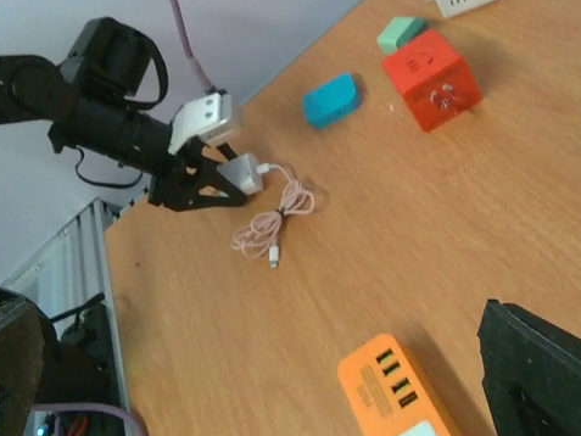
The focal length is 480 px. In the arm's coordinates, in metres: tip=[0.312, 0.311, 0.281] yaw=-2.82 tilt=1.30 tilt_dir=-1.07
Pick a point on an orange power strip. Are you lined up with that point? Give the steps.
Orange power strip: at (403, 419)
Where the gripper would land if it went straight down: below the image
Offset right in the image ≈ -0.048 m
Offset up in the image ≈ 0.052 m
Image right, in the arm's axes = (cos(yaw), sin(yaw)) = (cos(-2.82), sin(-2.82)) = (-0.949, -0.316)
Image up, in the arm's axes = (-sin(yaw), cos(yaw)) = (0.316, -0.949)
Move = offset right × image right + offset up × image up = -0.048 × (-0.949, -0.316) + 0.052 × (0.316, -0.949) = (0.062, -0.034) m
Goal = tip + move = (0.312, 0.311) + (0.062, -0.034) = (0.374, 0.277) m
Distance to move = √(0.062² + (-0.034)²) = 0.071 m
Lined up (within 0.02 m)? 0.071 ≥ 0.02, so no
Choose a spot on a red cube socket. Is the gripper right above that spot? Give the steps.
Red cube socket: at (434, 78)
Where the gripper would land if it went straight down: below the image
Offset right in the image ≈ 0.047 m
Offset up in the image ≈ 0.299 m
Image right, in the arm's axes = (cos(yaw), sin(yaw)) = (cos(-2.82), sin(-2.82)) = (-0.949, -0.316)
Image up, in the arm's axes = (-sin(yaw), cos(yaw)) = (0.316, -0.949)
Move = offset right × image right + offset up × image up = 0.047 × (-0.949, -0.316) + 0.299 × (0.316, -0.949) = (0.050, -0.299) m
Goal = tip + move = (0.312, 0.311) + (0.050, -0.299) = (0.362, 0.012) m
Distance to move = √(0.050² + (-0.299)²) = 0.303 m
Lined up (within 0.02 m)? 0.303 ≥ 0.02, so no
